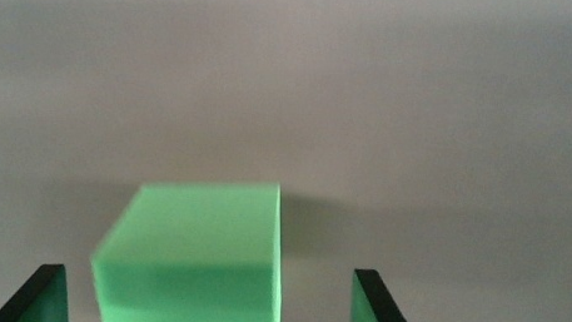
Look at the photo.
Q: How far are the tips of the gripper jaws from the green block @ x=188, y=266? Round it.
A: 0.03 metres
